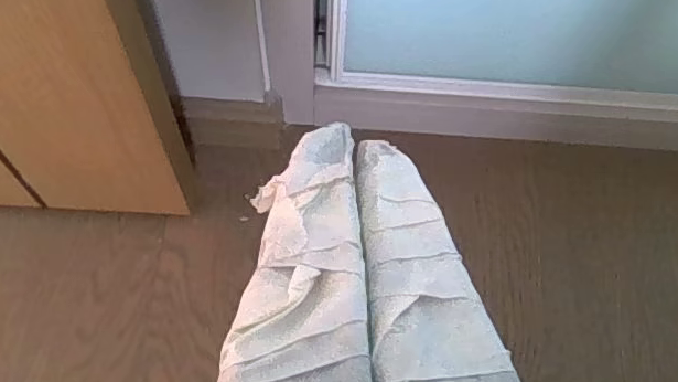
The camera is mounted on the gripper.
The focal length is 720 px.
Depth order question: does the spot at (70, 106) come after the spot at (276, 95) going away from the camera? No
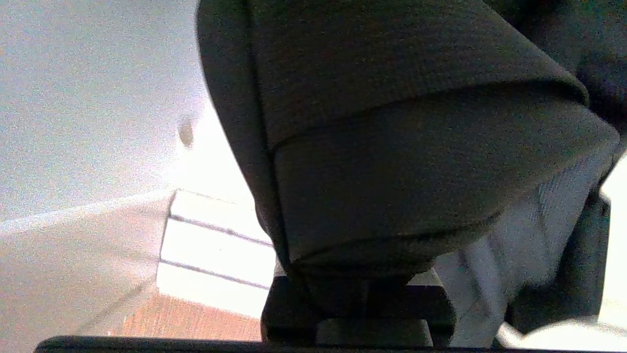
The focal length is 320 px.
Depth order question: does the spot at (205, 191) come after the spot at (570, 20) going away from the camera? Yes
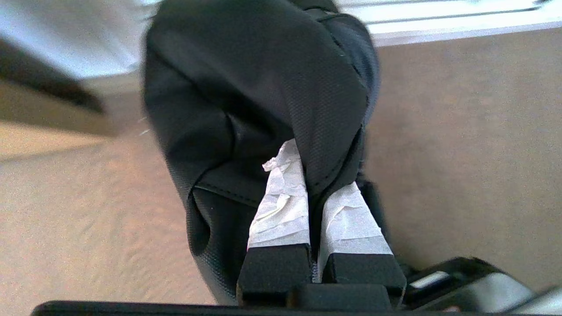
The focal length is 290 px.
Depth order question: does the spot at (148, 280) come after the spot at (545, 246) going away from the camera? No
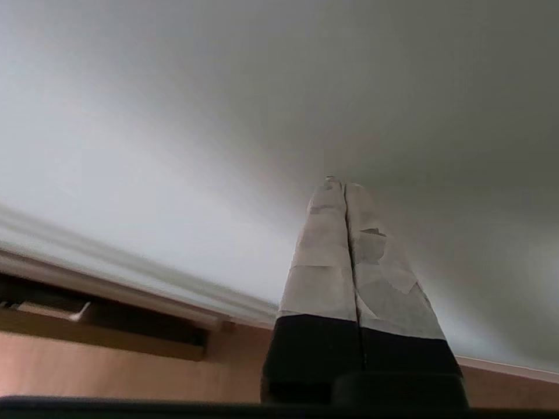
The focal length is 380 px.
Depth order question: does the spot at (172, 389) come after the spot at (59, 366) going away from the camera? No
